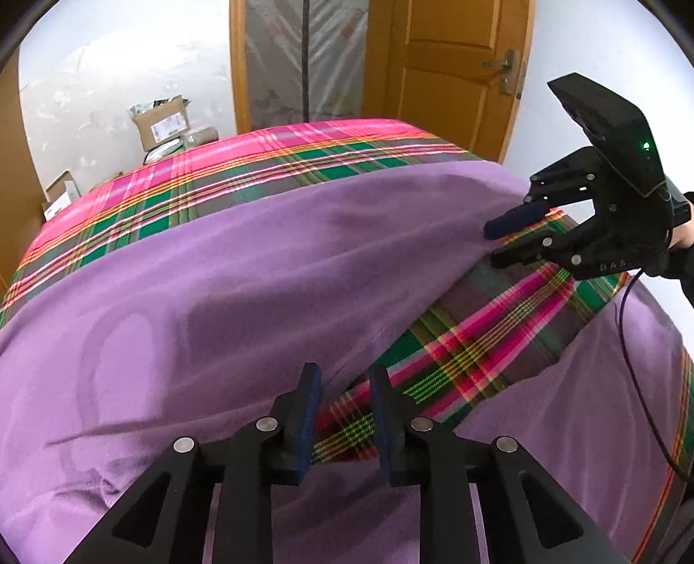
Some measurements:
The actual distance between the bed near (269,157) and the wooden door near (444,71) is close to 104.9 centimeters.
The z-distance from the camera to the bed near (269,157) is 33.5 centimeters.
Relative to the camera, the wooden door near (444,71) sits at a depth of 87.9 centimeters.
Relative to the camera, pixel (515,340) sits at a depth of 15.0 centimeters.
